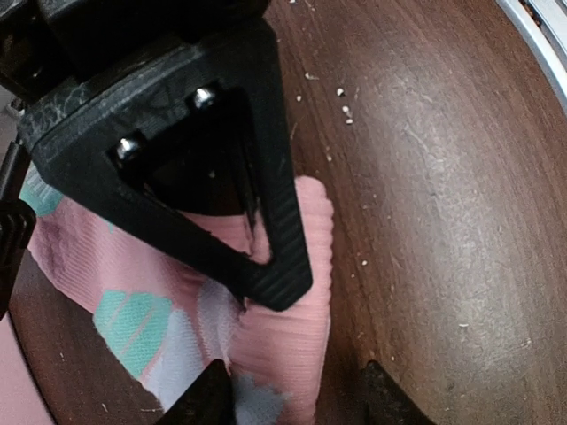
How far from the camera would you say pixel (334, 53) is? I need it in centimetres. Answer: 11.8 centimetres.
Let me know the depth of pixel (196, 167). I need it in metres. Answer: 0.129 metres.
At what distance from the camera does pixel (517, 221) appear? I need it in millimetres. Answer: 95 millimetres.
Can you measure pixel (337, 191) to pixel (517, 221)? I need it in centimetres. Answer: 7.5 centimetres.
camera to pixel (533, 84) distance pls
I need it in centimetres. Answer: 9.5 centimetres.
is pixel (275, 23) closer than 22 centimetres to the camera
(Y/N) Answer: Y.
